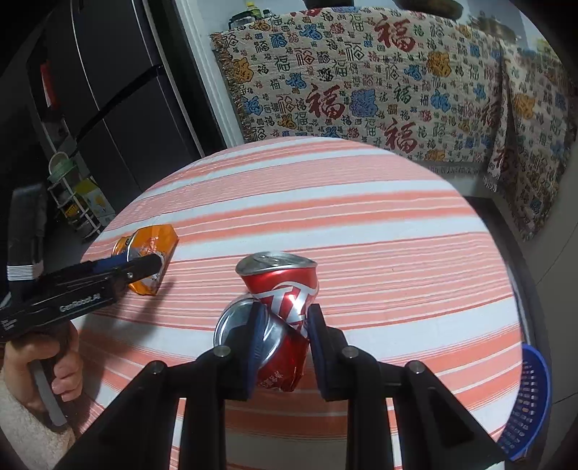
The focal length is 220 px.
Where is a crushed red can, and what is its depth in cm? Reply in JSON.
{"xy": [281, 280], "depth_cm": 12.0}
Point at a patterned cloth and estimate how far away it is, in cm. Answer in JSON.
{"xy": [416, 85], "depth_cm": 45.7}
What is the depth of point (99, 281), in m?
0.111
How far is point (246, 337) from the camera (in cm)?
8.5
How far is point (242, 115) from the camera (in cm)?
67.1
